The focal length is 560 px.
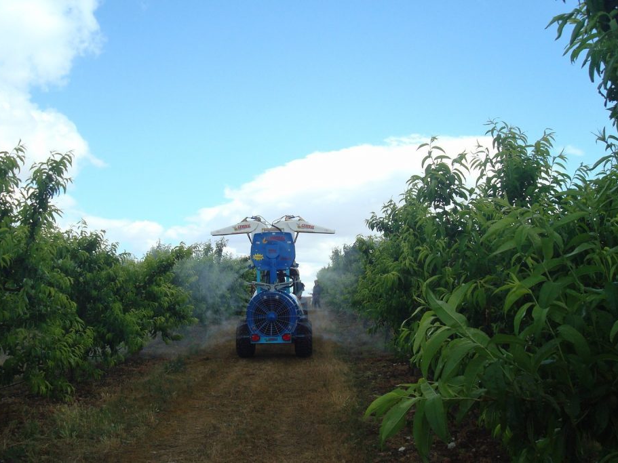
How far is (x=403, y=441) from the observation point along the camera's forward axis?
637cm

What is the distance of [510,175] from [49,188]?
560 centimetres

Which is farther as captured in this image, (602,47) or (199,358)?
(199,358)

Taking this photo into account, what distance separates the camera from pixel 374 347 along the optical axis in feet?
54.1

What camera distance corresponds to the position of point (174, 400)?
9.02 meters

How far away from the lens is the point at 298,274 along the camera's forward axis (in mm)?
15700

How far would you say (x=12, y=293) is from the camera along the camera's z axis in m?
6.47

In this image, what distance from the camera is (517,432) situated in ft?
6.42

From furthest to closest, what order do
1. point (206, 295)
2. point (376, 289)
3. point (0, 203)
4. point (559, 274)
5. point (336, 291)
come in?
point (336, 291) > point (206, 295) > point (376, 289) > point (0, 203) > point (559, 274)

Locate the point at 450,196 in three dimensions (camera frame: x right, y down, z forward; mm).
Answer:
(1189, -297, 4752)

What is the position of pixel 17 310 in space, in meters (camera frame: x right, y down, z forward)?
(-3.21, 0.88, 6.11)

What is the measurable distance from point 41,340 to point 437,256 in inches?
188

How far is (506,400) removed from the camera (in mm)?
1879

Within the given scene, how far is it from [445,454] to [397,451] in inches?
19.8

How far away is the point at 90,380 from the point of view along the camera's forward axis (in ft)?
34.7

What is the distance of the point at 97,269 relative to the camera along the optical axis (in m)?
10.0

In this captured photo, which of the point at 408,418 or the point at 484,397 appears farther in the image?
the point at 408,418

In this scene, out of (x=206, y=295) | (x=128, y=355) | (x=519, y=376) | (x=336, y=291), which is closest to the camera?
(x=519, y=376)

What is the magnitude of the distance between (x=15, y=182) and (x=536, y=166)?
19.3 ft

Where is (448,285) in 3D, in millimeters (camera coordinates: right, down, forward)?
(1328, 519, 5385)

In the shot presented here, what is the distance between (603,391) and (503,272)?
1.19 metres

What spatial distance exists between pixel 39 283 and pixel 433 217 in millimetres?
4519

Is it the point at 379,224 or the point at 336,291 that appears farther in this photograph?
the point at 336,291
